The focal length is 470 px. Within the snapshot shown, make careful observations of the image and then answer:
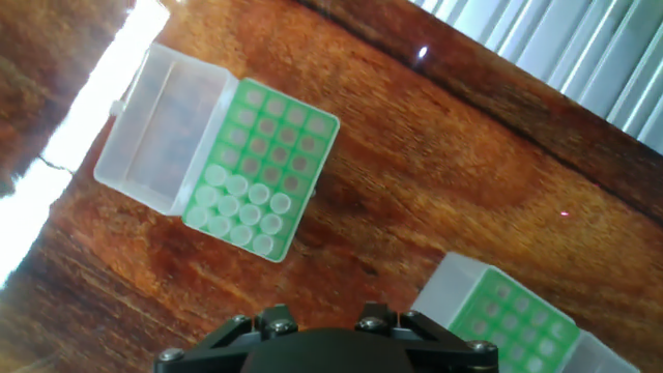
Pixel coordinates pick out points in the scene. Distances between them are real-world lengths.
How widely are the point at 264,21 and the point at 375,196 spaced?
22.2cm

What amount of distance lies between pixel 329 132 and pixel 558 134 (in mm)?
284

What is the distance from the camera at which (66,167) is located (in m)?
0.497

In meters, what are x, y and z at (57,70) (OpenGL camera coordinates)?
(-0.293, 0.118, -0.497)

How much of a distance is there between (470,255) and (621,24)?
0.304 m

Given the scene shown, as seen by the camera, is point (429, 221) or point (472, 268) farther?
point (429, 221)

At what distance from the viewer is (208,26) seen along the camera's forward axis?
0.501 m

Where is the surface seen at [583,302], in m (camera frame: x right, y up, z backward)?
(0.269, -0.129, -0.507)

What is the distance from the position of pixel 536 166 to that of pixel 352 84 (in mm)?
217

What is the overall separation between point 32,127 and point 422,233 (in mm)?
428

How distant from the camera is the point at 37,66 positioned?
49.7cm

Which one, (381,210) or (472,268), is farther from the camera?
(381,210)

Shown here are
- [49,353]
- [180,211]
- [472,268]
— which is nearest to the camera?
[180,211]

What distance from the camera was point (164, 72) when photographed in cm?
41.9

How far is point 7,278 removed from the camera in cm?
49.4

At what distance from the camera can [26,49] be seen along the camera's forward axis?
0.496 m

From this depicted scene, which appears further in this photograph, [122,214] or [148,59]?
[122,214]

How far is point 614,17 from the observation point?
51.7cm

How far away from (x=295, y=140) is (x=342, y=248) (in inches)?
6.88

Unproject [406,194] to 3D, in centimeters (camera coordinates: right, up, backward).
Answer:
(7.8, -1.3, -50.5)

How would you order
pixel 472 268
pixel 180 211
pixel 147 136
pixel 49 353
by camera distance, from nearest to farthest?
1. pixel 180 211
2. pixel 472 268
3. pixel 147 136
4. pixel 49 353

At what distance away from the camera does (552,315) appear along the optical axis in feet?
1.218

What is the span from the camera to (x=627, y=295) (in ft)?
1.667
